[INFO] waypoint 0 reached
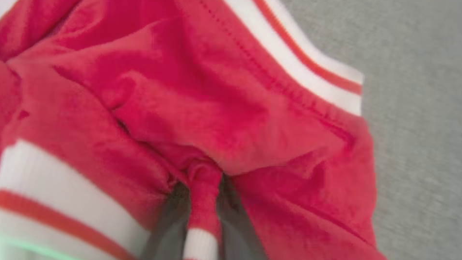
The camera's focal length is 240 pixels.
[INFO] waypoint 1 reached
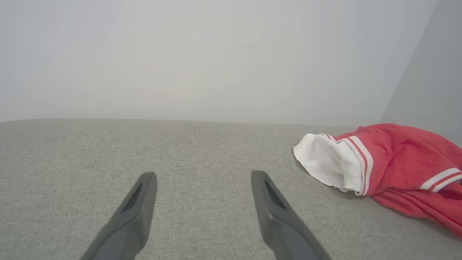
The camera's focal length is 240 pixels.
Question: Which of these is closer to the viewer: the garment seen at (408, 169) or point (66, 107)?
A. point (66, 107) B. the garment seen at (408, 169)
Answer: B

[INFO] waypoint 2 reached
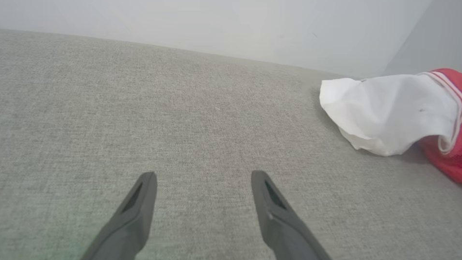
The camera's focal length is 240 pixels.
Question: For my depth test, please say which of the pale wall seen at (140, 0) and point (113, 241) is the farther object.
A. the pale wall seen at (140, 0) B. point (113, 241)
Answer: A

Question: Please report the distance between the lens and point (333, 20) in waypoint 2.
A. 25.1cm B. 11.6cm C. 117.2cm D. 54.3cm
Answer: D

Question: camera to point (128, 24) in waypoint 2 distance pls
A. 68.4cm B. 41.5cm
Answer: B

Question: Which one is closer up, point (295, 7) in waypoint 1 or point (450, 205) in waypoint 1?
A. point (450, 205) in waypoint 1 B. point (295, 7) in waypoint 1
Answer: A

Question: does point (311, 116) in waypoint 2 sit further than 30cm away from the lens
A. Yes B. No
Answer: B

